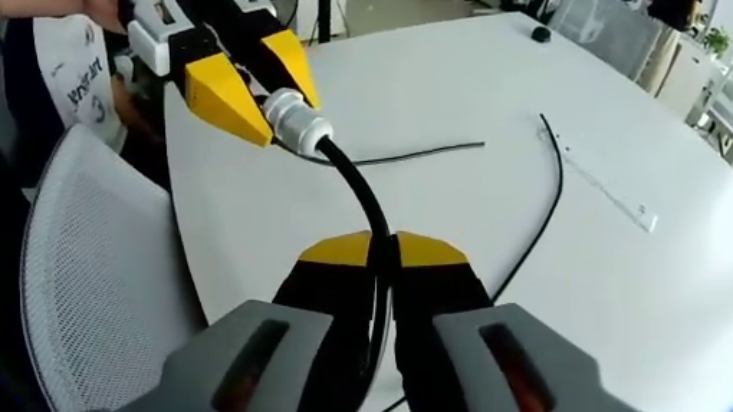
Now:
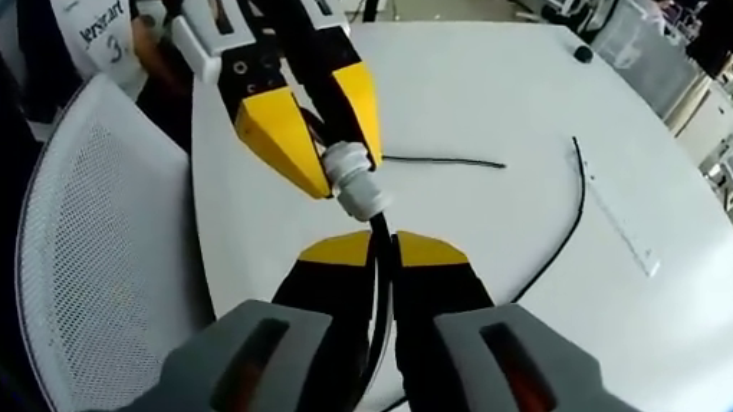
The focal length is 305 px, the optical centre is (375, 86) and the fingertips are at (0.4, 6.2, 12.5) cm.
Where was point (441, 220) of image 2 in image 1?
[427, 214]
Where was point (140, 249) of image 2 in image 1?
[134, 283]
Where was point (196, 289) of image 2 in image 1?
[192, 315]
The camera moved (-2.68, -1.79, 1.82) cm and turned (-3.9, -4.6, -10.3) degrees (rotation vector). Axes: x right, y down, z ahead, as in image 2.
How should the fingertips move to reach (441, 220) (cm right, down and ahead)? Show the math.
Same point in image 1: (427, 214)
Lens distortion: too large to triangulate
Estimated depth ≈ 34.5 cm
Right of the camera ≈ 8.2 cm
Down from the camera ≈ 16.5 cm
Offset = (right, down, depth) − fingertips = (8.2, 16.5, 34.5) − (0.4, 6.2, 12.5) = (7.8, 10.3, 22.0) cm
Between the fingers? no
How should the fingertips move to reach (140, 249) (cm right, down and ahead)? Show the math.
Same point in image 1: (134, 283)
Lens distortion: too large to triangulate
Estimated depth ≈ 19.7 cm
Right of the camera ≈ -22.7 cm
Down from the camera ≈ 15.7 cm
Offset = (right, down, depth) − fingertips = (-22.7, 15.7, 19.7) − (0.4, 6.2, 12.5) = (-23.1, 9.5, 7.2) cm
Between the fingers? no
